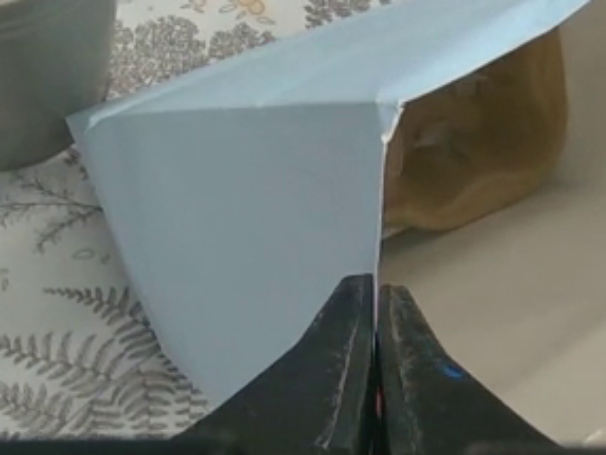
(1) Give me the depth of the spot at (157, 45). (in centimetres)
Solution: Depth: 40.7 centimetres.
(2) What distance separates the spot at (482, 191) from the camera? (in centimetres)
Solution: Around 38.5 centimetres.
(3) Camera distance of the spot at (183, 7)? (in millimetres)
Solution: Looks like 415 millimetres.
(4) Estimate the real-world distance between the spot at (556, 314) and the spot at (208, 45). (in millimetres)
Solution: About 223 millimetres.
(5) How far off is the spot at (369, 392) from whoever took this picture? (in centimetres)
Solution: I'd estimate 9.9 centimetres.
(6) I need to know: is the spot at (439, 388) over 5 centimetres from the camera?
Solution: Yes.
